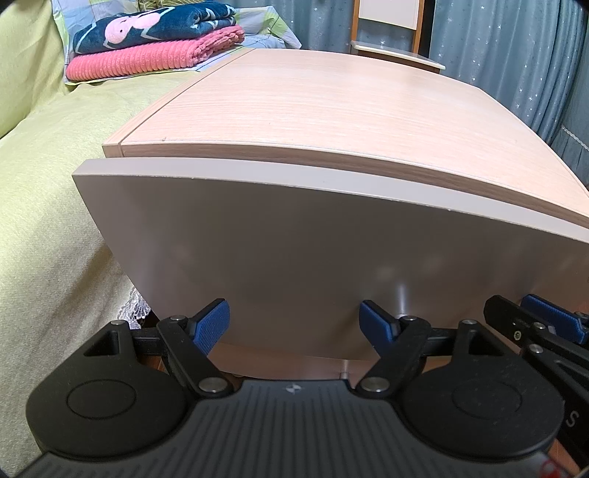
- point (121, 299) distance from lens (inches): 13.9
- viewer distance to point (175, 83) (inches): 18.8
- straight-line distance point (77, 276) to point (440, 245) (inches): 14.3
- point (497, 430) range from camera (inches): 1.4
